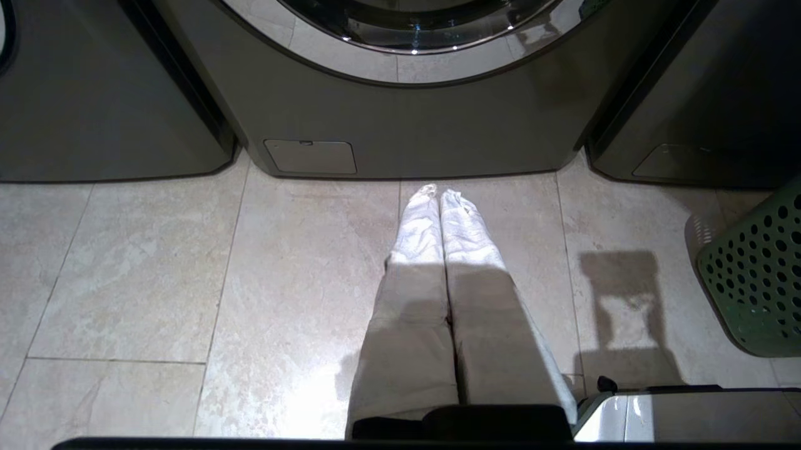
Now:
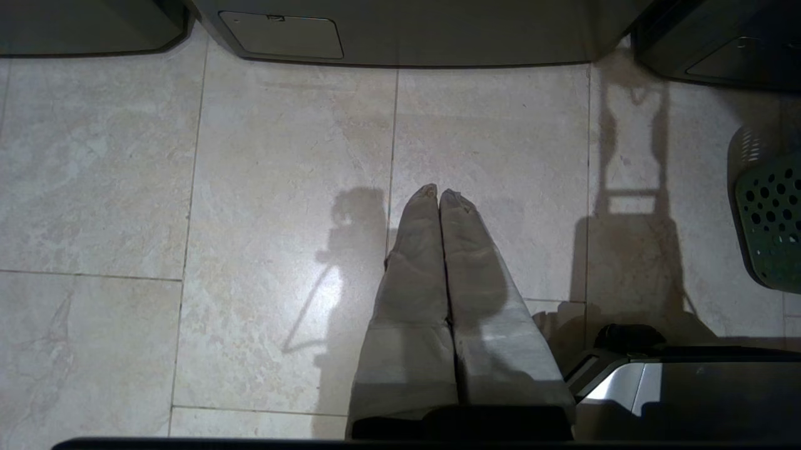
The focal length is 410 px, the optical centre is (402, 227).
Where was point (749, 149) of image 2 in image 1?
[702, 233]
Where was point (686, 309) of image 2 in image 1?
[682, 379]
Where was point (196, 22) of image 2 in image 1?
[242, 151]
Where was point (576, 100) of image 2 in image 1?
[548, 199]
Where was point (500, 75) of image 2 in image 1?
[483, 183]
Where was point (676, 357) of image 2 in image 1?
[656, 391]
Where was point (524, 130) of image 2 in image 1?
[508, 224]
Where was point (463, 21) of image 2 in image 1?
[448, 140]
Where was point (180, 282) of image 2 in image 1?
[204, 365]
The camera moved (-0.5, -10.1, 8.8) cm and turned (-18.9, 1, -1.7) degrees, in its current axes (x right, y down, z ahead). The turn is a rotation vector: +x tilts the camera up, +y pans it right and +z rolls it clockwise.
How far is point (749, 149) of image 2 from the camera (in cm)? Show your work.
Match in image 1: (702, 233)
Lens distortion: small
With the camera's turn undone = (702, 233) rotated by (18.9, -1, 1.7) degrees = (707, 104)
Parallax in y = 104 - 149 = -45 px
Pixels from centre = 104 - 227 = -123 px
Depth = (focal length * move down - pixels from centre * move ahead) / parallax = (410 * (-10.1) - (-123) * 8.8) / (-45) = (-4141 - (-1082.4)) / (-45) = -3058.6 / (-45) = 68.0 cm
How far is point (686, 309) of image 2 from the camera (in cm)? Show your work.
Match in image 1: (682, 379)
Lens distortion: small
With the camera's turn undone = (682, 379) rotated by (18.9, -1, 1.7) degrees = (652, 244)
Parallax in y = 244 - 309 = -65 px
Pixels from centre = 244 - 227 = 17 px
Depth = (focal length * move down - pixels from centre * move ahead) / parallax = (410 * (-10.1) - 17 * 8.8) / (-65) = (-4141 - 149.6) / (-65) = -4290.6 / (-65) = 66.0 cm
